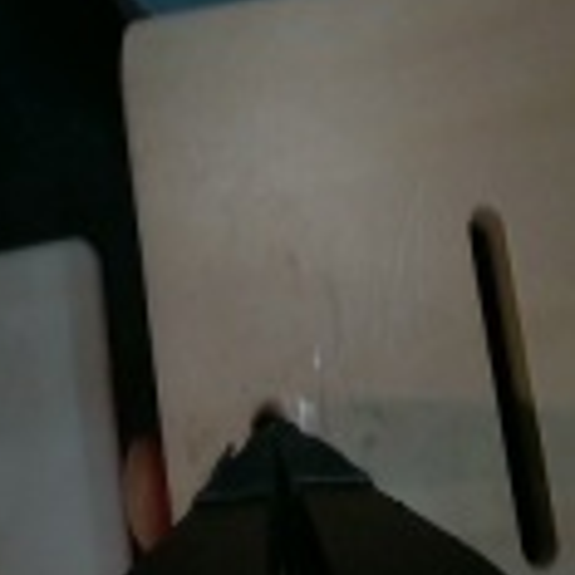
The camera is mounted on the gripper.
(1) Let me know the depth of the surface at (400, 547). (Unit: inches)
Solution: ~3.6 inches
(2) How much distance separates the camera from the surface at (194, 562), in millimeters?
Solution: ~90 millimeters
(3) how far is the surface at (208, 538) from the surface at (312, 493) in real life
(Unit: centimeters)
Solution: ~1.8 centimeters
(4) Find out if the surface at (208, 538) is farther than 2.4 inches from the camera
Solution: yes
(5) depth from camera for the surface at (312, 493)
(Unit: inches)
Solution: ~4.2 inches
